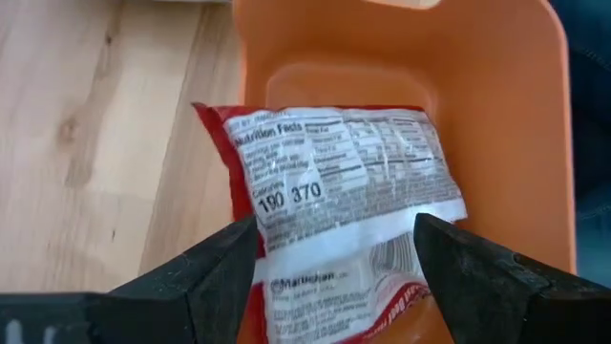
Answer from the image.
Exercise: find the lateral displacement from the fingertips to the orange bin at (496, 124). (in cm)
right: 8.3 cm
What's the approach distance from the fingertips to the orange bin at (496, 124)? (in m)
0.054 m
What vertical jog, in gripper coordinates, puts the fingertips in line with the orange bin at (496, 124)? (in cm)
up: 2.7 cm
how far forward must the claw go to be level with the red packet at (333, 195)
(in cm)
1.7 cm
